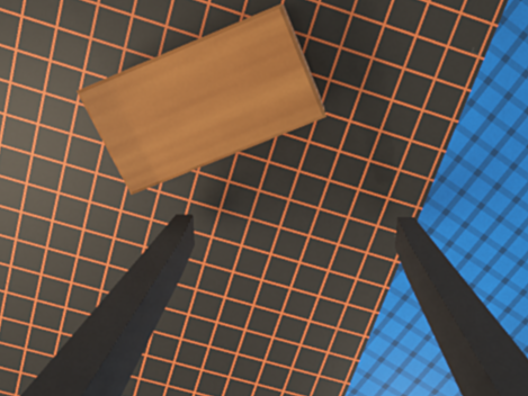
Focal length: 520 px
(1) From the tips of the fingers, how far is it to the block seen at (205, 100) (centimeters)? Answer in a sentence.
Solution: From the fingertips, the distance to the block seen at (205, 100) comes to 5 cm.
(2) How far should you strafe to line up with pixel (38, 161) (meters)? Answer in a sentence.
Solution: The sideways correction needed to align the end effector with pixel (38, 161) is 0.08 m to the left.
